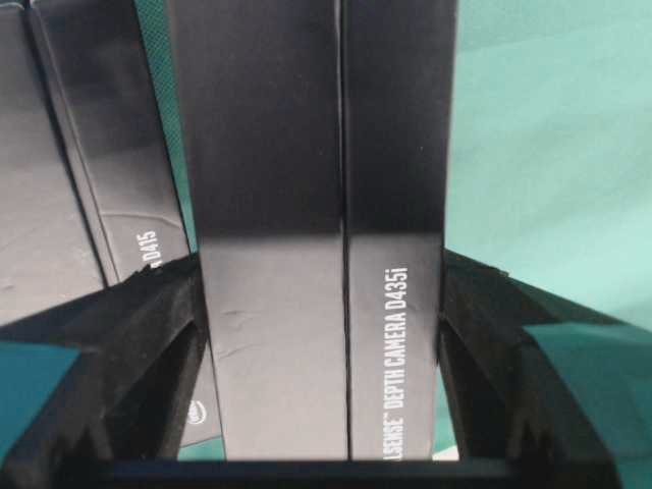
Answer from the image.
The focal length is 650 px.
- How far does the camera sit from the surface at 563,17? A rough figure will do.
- Roughly 279 millimetres.
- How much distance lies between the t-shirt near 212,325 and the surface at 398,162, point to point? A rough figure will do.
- Not in frame.
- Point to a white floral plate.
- Not found.
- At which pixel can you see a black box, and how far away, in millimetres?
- 306,204, 135 millimetres
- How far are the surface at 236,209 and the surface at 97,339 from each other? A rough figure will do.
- Roughly 42 millimetres.
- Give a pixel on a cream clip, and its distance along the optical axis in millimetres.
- No cream clip in this image.
